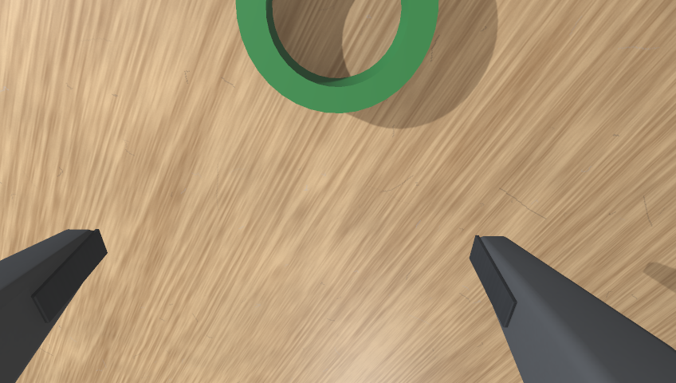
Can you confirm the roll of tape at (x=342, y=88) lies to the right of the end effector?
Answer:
yes
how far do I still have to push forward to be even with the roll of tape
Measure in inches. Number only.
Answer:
5.4
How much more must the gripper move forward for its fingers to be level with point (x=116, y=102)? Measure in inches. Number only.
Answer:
6.3
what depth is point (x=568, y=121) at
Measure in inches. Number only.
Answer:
9.8
